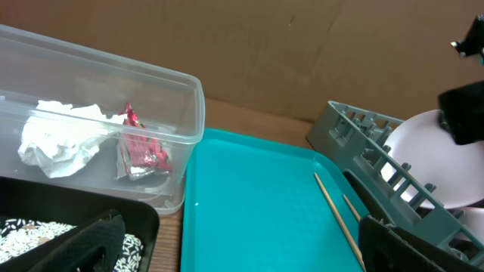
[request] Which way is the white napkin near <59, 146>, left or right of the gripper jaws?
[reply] Left, judging by the image.
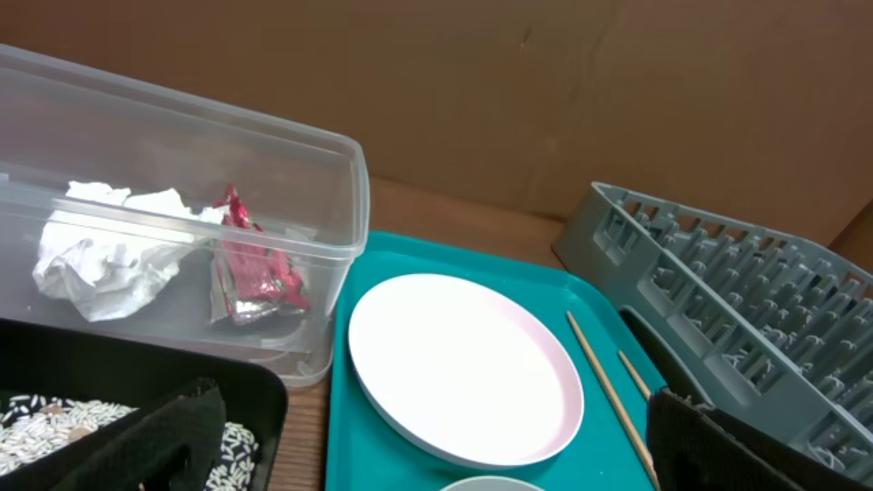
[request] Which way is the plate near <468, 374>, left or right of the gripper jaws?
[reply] Right, judging by the image.
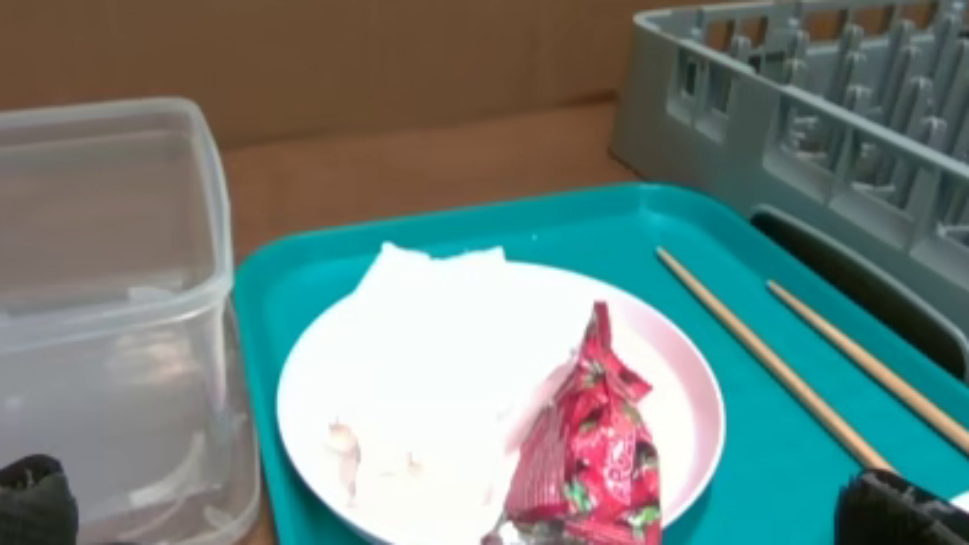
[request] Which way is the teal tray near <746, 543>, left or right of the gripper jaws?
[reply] Right, judging by the image.
